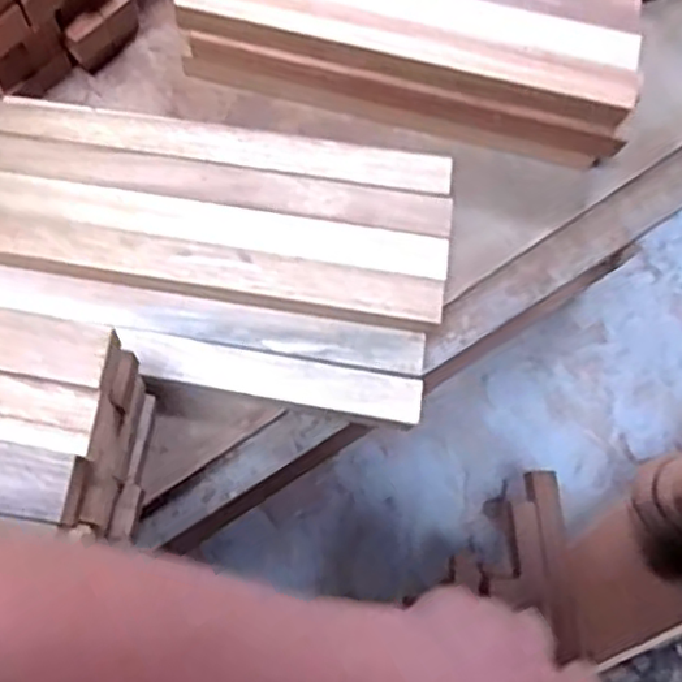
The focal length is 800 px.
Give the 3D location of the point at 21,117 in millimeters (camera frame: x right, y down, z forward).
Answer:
(-230, -161, 539)

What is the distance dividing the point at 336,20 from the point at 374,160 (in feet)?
0.342

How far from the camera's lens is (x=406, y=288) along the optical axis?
544 mm

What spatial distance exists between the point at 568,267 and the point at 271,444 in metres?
0.268

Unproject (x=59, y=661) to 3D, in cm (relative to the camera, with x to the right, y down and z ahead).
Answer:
(-8.2, 9.2, 23.3)

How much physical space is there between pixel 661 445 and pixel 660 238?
346mm

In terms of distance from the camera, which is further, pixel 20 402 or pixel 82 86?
pixel 82 86

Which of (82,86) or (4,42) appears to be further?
(82,86)

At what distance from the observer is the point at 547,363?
135.6 centimetres

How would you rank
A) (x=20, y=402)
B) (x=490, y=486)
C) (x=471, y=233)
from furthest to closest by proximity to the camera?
(x=490, y=486) > (x=471, y=233) > (x=20, y=402)

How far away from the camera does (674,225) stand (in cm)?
144.0

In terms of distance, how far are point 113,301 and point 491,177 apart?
11.91 inches

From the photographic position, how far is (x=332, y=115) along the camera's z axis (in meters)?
0.640

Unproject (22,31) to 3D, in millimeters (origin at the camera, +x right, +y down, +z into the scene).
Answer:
(-221, -216, 516)

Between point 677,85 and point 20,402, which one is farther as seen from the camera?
point 677,85

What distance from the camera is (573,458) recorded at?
4.387 ft

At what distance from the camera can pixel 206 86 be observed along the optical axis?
0.633 metres

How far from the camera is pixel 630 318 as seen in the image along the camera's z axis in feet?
4.580

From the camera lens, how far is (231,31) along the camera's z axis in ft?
1.853

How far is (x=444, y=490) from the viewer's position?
1.281 metres

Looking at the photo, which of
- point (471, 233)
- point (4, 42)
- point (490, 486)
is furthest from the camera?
point (490, 486)

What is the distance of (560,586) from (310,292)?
721mm

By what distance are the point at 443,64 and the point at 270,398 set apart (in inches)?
10.40
